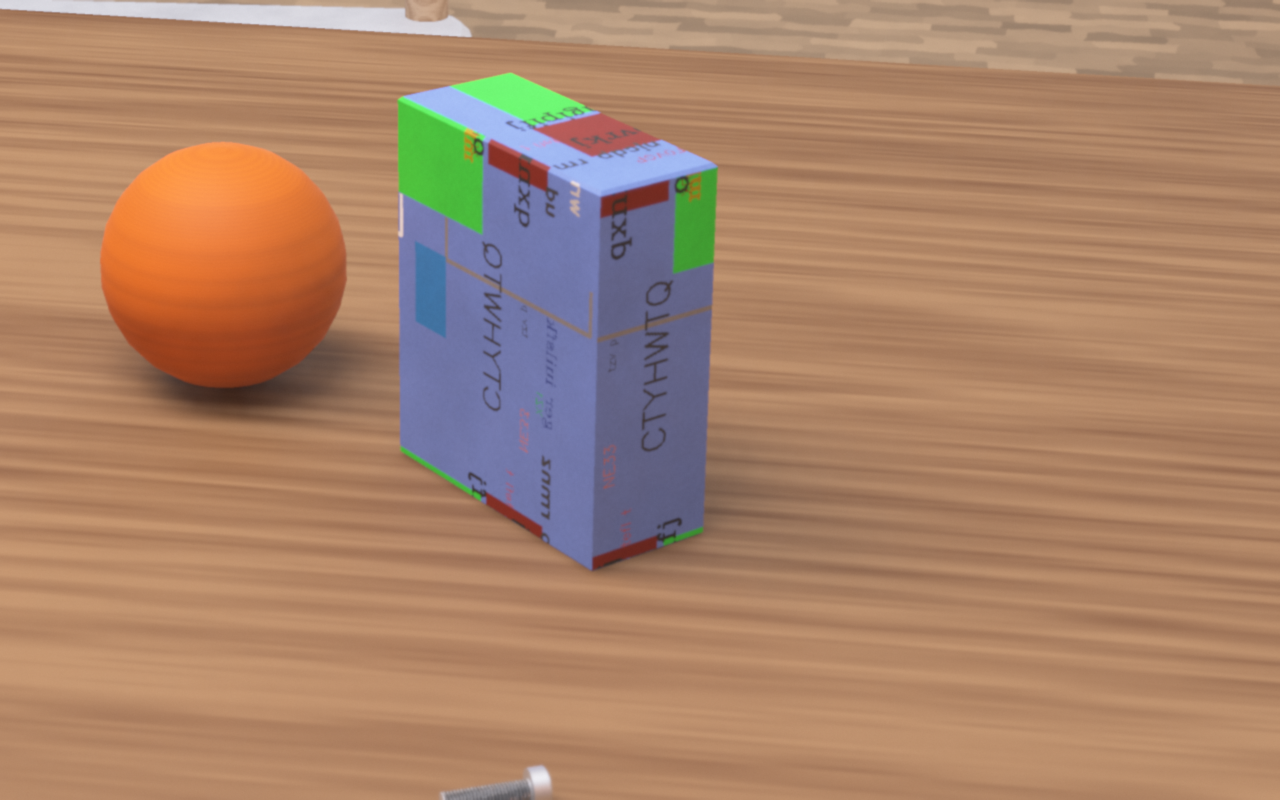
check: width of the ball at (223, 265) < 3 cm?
nope
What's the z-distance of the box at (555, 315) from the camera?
59.7 cm
